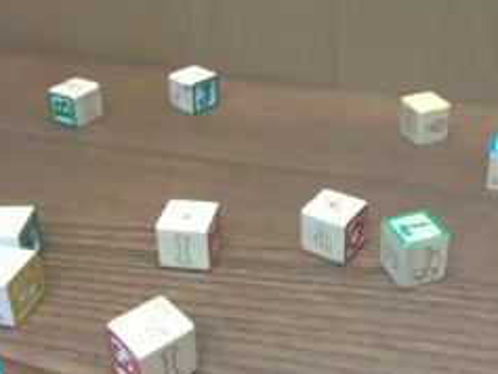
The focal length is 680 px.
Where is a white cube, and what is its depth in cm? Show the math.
Pixel: (154, 354)
Edges: (116, 370), (190, 322)
Size in the image = √((190 − 116)² + (370 − 322)²) = 88 px
Physical size ≈ 4.0 cm
Depth = focal length × physical size ÷ size in the image = 680 × 4.0 ÷ 88 = 30.9 cm
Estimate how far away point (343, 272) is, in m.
0.40
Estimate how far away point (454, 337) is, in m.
0.36
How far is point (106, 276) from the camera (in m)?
0.40
